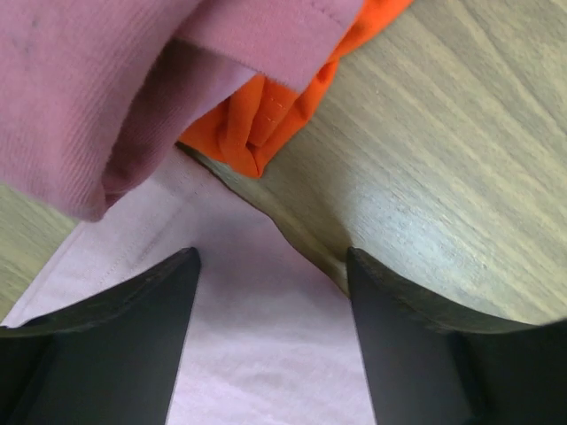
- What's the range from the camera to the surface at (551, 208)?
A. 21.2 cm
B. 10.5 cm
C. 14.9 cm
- C. 14.9 cm
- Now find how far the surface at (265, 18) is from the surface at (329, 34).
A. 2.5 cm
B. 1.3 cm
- B. 1.3 cm
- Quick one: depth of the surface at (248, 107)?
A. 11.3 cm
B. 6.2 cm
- A. 11.3 cm
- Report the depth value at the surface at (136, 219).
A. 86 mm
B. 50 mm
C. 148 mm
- C. 148 mm
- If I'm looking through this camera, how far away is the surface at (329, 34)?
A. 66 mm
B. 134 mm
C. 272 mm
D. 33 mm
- A. 66 mm
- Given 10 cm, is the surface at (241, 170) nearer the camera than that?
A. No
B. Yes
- A. No
